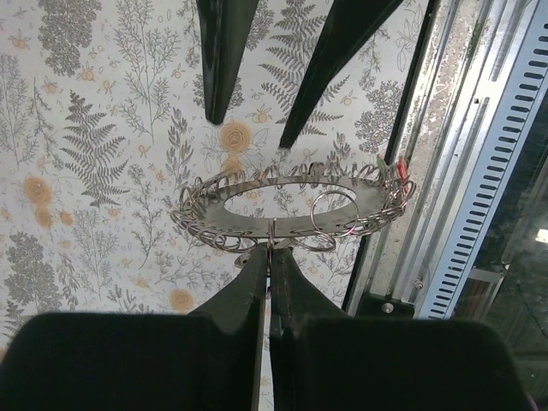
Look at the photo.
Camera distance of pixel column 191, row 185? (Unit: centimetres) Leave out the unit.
43.9
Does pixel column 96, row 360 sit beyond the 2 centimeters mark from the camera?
Yes.
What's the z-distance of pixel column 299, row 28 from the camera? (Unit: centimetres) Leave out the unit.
35.9
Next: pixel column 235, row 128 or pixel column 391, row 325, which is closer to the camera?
pixel column 391, row 325
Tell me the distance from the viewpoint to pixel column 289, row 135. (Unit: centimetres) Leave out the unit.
12.7
